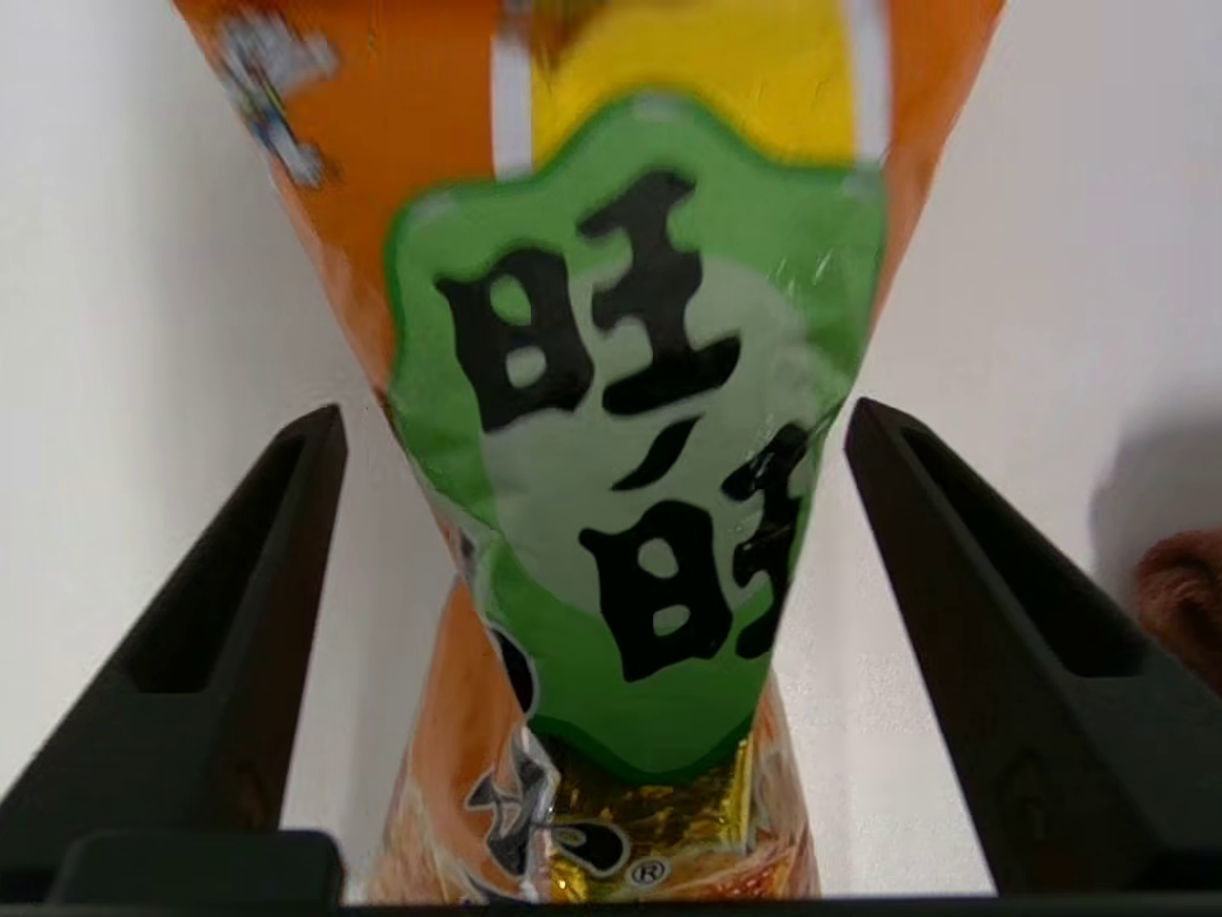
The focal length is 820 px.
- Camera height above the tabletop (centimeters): 16
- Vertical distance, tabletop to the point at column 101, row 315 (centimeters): 0
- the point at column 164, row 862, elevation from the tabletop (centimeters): 12
